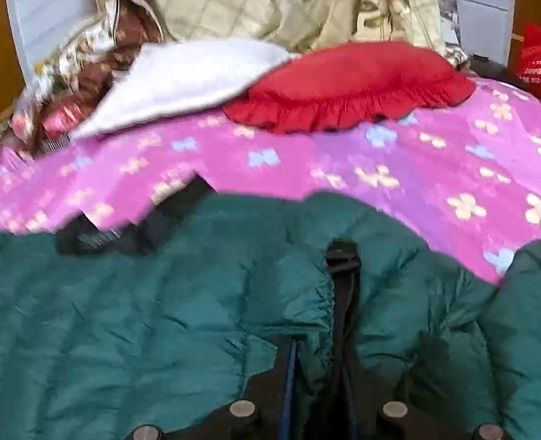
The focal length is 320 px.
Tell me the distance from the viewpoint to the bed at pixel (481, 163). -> 29.7 cm or so.
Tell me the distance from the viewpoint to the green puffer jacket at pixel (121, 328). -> 15.4 cm or so.
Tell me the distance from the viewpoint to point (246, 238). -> 20.9 cm or so.
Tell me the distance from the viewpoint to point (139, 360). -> 14.1 cm or so.
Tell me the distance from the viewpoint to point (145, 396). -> 12.5 cm or so.
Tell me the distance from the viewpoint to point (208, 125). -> 47.1 cm or so.
